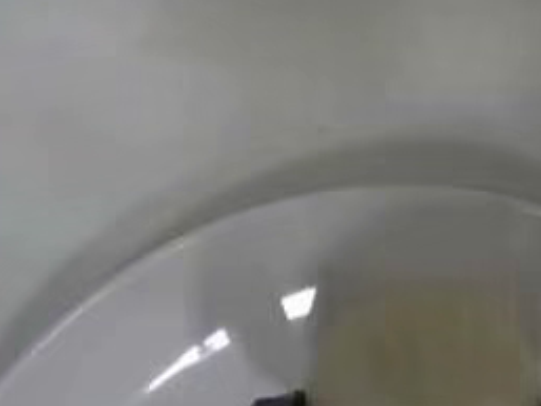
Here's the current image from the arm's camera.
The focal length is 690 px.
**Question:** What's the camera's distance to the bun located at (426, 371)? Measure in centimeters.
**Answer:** 21.4 cm.

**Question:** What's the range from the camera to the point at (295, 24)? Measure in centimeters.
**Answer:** 25.9 cm.

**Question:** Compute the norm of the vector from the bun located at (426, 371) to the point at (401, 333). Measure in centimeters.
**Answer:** 1.5 cm.

